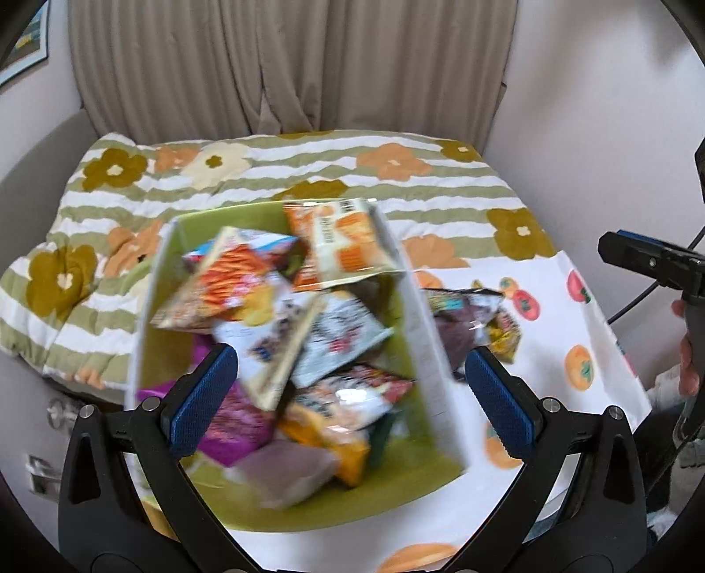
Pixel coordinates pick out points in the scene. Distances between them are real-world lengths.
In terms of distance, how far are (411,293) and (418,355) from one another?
0.060m

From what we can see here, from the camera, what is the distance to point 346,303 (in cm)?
26.5

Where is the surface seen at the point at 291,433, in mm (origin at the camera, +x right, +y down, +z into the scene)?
(-60, 165, 238)

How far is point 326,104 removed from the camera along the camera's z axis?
1151 mm

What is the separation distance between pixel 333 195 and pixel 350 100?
59.0 cm

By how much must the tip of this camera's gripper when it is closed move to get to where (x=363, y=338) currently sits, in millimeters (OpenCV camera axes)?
(14, 32, 136)

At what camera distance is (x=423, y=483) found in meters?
0.153

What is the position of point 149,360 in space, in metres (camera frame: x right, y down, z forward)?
(-0.184, 0.081, 0.190)

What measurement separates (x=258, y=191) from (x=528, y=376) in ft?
3.016

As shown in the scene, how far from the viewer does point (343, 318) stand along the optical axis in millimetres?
259

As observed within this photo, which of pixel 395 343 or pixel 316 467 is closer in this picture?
pixel 316 467

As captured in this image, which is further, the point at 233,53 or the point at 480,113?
the point at 480,113

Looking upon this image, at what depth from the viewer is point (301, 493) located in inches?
6.16

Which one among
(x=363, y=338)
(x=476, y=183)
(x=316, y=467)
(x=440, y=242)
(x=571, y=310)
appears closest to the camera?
(x=316, y=467)

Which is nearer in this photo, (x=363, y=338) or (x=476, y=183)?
(x=363, y=338)

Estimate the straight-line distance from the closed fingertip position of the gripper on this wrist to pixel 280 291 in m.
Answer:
0.109

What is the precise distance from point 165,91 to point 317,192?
96.9 centimetres

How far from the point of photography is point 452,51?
84.3 cm

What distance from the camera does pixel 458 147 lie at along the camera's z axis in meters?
1.194

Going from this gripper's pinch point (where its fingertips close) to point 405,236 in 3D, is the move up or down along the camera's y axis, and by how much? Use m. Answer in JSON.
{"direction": "up", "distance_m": 0.139}

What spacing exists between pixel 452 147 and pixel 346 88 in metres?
0.590

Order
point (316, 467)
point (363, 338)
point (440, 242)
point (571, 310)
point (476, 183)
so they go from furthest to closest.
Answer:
point (476, 183), point (440, 242), point (571, 310), point (363, 338), point (316, 467)

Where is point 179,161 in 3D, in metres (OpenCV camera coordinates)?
(-0.738, -0.474, 0.939)

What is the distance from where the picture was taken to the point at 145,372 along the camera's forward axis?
0.179m

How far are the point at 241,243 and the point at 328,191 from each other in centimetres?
70.0

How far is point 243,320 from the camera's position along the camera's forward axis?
7.62 inches

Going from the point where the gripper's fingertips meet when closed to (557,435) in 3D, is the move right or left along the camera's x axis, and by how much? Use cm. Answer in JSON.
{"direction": "right", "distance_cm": 5.7}
